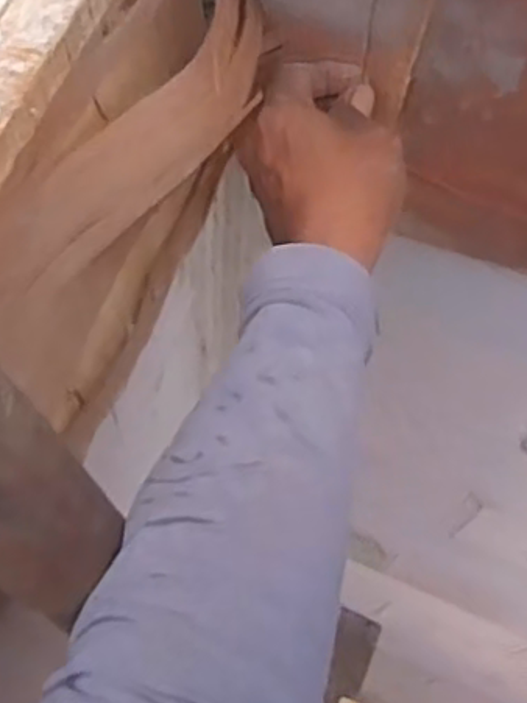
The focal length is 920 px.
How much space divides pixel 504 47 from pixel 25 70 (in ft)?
0.90

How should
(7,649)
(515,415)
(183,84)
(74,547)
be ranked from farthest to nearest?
(515,415) → (7,649) → (183,84) → (74,547)

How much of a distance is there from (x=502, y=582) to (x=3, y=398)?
4.319 feet

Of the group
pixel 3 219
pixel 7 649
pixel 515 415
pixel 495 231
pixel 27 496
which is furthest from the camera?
pixel 515 415

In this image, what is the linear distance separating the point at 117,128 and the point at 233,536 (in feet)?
0.64

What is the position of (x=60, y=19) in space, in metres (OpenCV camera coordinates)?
(-0.076, -0.124, 0.333)

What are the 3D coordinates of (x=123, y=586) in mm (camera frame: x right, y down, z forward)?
(-55, 92, 363)

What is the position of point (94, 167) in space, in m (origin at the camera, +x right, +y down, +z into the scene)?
(-0.079, -0.086, 0.425)

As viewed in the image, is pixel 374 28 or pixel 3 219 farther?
pixel 374 28

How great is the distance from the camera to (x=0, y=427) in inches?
10.52

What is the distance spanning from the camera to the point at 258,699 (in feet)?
1.14

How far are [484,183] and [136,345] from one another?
0.24 m

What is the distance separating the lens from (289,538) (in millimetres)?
374

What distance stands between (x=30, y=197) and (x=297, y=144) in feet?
0.46

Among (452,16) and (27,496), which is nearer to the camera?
(27,496)

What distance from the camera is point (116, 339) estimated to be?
560mm

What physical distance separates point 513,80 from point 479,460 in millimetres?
652

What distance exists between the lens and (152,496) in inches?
15.34

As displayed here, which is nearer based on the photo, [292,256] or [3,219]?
[3,219]

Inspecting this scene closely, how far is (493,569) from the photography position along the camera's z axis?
1.45m

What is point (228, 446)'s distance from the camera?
39.7cm

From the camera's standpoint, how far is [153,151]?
446 millimetres

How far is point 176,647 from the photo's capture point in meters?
0.34
